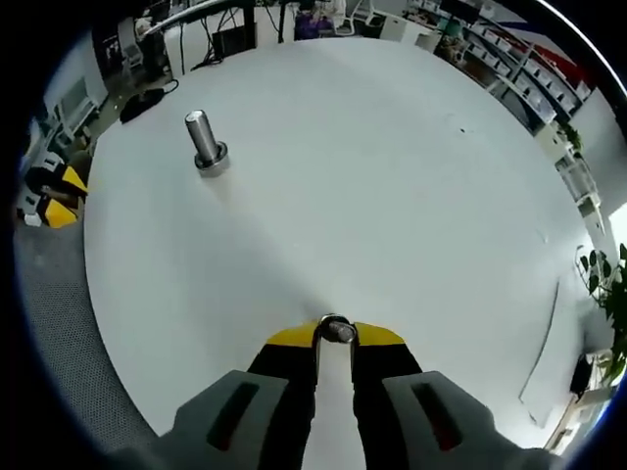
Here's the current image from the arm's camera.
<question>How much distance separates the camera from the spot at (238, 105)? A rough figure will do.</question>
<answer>Roughly 23 cm</answer>
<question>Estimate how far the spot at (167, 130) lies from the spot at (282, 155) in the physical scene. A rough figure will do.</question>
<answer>Roughly 20 cm</answer>
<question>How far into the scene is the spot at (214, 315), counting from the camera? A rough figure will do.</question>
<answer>Roughly 13 cm</answer>
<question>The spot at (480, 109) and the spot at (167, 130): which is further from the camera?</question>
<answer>The spot at (480, 109)</answer>
